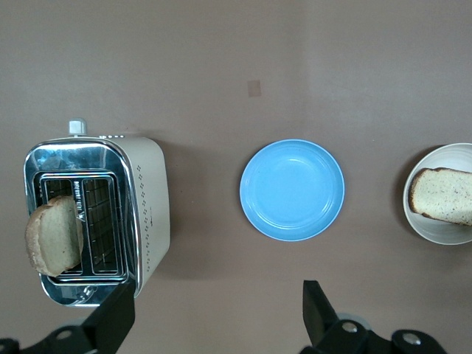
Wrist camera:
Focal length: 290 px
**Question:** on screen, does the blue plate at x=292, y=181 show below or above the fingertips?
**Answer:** above

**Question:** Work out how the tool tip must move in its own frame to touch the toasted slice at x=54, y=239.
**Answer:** 23.4 cm to the left, then 3.5 cm down, then 21.0 cm forward

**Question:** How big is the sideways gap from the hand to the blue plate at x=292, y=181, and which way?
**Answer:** 11.4 cm to the right

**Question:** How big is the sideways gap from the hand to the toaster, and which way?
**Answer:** 15.7 cm to the left

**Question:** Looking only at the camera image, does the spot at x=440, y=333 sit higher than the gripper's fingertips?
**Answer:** no

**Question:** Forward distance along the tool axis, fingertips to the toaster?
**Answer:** 22.3 cm

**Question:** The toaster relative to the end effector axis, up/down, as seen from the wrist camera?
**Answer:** 4.8 cm up

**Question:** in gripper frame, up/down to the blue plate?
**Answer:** 2.6 cm up

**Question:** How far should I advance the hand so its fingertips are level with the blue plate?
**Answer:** 39.5 cm

